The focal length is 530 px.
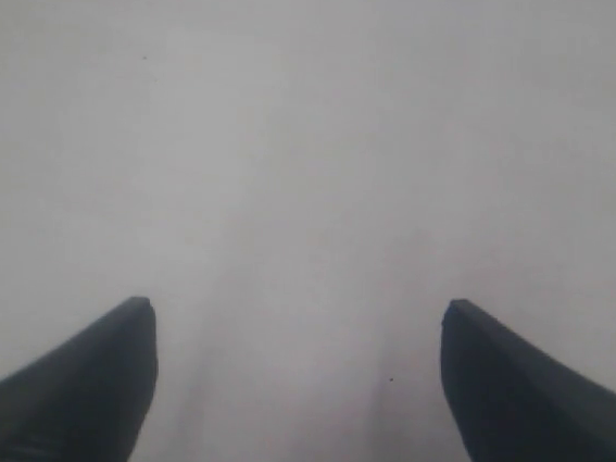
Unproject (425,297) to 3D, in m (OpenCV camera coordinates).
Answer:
(0.054, 0.030, 0.247)

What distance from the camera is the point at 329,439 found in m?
0.23

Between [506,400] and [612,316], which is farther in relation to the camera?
[612,316]

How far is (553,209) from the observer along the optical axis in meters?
0.26

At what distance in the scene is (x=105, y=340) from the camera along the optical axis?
9.4cm

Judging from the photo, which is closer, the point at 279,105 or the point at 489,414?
the point at 489,414

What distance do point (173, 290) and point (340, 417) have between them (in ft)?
0.30

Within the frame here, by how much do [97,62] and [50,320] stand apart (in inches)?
5.41

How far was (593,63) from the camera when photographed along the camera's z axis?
0.29m

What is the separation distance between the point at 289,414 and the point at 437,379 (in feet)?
0.21

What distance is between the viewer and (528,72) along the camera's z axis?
28.9cm

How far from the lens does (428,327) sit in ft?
0.80

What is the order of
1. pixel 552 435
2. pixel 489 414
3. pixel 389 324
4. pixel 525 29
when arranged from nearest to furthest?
pixel 552 435 → pixel 489 414 → pixel 389 324 → pixel 525 29

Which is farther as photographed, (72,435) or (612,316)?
(612,316)

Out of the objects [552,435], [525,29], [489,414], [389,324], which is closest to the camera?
[552,435]

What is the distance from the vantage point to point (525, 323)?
9.64 inches

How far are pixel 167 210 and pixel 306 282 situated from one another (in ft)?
0.25

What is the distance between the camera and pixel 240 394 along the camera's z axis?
0.758ft

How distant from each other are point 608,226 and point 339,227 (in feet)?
0.42

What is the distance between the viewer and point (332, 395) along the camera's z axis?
0.23 meters

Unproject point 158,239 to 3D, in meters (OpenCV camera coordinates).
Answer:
(-0.071, 0.004, 0.253)

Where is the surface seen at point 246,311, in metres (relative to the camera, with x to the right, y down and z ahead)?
(-0.028, 0.036, 0.243)
